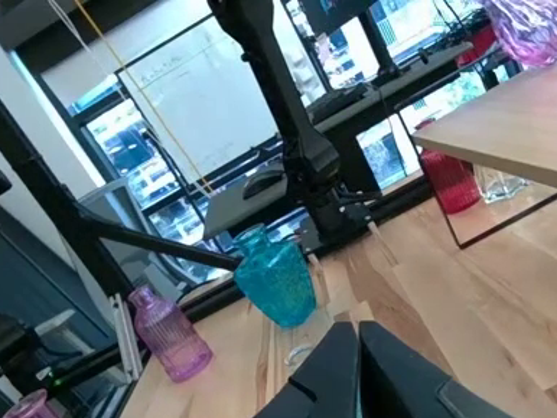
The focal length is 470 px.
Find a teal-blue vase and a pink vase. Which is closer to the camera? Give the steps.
Teal-blue vase: at (272, 273), depth ≈ 55.6 cm
Pink vase: at (536, 23), depth ≈ 41.9 cm
Compare the depths: 41.9 < 55.6
Closer to the camera: pink vase
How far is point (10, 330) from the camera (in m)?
0.795
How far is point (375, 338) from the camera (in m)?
0.093
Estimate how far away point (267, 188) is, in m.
1.238
